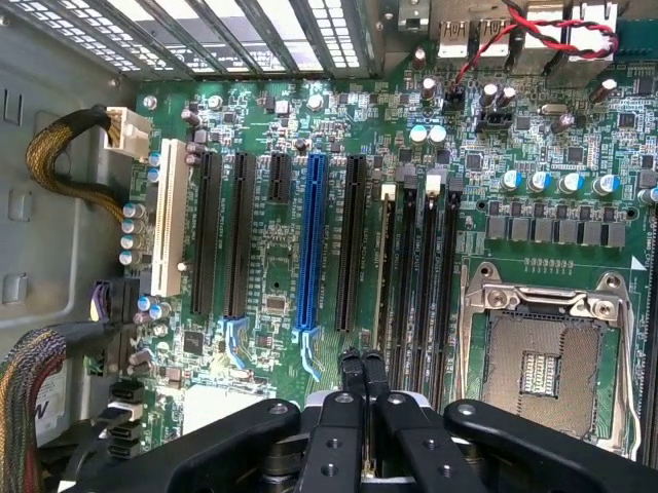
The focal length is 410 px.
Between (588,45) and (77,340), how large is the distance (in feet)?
0.81

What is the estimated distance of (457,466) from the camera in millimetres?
77

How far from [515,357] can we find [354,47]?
0.16 metres

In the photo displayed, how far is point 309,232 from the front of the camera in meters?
0.21

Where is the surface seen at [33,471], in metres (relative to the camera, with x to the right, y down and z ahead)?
(-0.124, 0.093, 0.168)

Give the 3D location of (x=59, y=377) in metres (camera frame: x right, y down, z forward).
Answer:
(-0.144, 0.068, 0.214)

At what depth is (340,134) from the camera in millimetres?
214

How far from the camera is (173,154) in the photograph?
0.22 metres

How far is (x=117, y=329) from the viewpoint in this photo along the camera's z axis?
219 millimetres

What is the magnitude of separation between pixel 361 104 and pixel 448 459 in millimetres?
178

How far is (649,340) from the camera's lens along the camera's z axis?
7.13 inches

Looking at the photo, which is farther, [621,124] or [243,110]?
[243,110]

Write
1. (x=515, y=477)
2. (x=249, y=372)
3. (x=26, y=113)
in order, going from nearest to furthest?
(x=515, y=477)
(x=26, y=113)
(x=249, y=372)

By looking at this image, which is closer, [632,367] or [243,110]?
[632,367]

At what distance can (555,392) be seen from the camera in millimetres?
190

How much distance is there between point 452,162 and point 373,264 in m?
0.07

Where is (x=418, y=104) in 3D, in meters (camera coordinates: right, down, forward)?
(0.046, -0.075, 0.206)

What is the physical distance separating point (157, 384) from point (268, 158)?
0.481 ft

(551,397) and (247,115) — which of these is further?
(247,115)

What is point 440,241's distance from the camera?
20.2 cm

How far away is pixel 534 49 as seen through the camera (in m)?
0.17

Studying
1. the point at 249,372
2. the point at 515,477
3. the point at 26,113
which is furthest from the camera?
the point at 249,372

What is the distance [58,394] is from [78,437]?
1.35 inches
